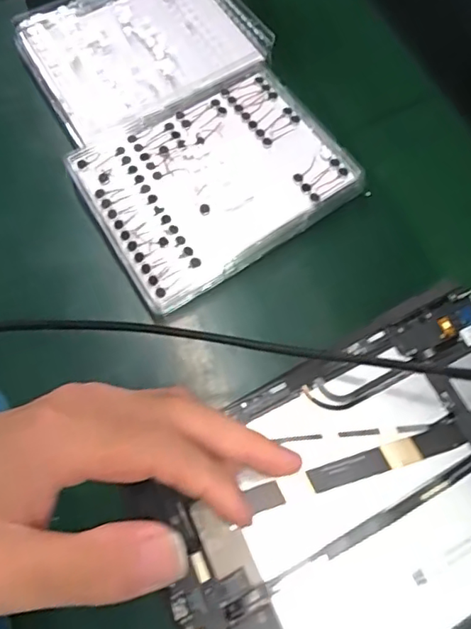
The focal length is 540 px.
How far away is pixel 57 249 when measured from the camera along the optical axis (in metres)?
0.466

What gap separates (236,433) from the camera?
23.2 centimetres

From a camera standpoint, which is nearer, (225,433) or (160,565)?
(160,565)

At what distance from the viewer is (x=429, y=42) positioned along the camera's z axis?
2.072ft

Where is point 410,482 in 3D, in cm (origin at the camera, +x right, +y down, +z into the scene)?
(9.7, 8.8, 31.9)

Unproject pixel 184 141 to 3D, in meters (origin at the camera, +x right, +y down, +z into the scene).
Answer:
(-0.048, -0.163, 0.477)

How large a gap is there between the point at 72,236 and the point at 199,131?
149 mm

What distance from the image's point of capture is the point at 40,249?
0.469 meters

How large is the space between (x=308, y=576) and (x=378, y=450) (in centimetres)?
7.4

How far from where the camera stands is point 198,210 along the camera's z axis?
45.6cm

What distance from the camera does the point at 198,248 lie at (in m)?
0.442

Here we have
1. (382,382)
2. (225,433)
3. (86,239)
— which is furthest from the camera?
(86,239)

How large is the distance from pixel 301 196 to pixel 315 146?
52mm

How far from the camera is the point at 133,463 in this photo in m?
0.203

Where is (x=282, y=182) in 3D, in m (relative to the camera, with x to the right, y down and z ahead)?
(0.041, -0.119, 0.458)

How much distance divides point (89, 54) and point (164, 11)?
9.3 cm

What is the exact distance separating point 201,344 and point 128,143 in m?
0.195

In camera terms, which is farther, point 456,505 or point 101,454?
point 456,505

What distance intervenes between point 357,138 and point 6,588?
478 millimetres

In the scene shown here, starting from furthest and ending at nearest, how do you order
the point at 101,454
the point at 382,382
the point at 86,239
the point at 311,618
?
the point at 86,239, the point at 382,382, the point at 311,618, the point at 101,454

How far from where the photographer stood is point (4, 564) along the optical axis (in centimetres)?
19.7

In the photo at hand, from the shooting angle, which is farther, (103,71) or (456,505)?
(103,71)

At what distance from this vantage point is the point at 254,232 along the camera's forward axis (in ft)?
1.461
